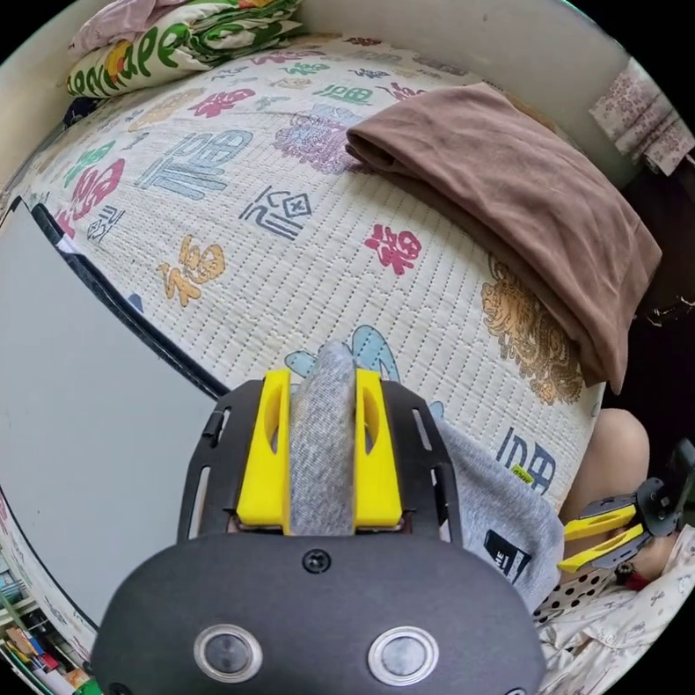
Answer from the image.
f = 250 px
Camera-to-pixel (272, 219) range? Answer in cm.
Roughly 21.6cm.
Depth-wise, how much farther is pixel (521, 310) than pixel (120, 493)? Answer in cm.
Roughly 9.3cm.
Kindly provide the distance between pixel (212, 230) and pixel (521, 310). Answer in cm.
Roughly 32.0cm.
How much is the distance from pixel (120, 358) to pixel (120, 493)? Answer in cm.
Roughly 11.8cm.
What's the length of the vector from pixel (272, 219) to pixel (538, 376)? Answer in cm.
Roughly 30.4cm.
pixel (120, 358) or pixel (538, 376) nearer to camera
Pixel (120, 358).
what is distance of pixel (212, 230) to the camera
Answer in cm.
Roughly 20.9cm.
Please tell me the depth of pixel (543, 381) as seen from the camera. Answer in cm.
Roughly 20.8cm.
